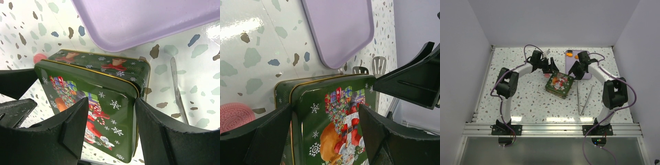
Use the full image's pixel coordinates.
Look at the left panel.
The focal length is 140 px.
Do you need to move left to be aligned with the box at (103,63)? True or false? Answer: True
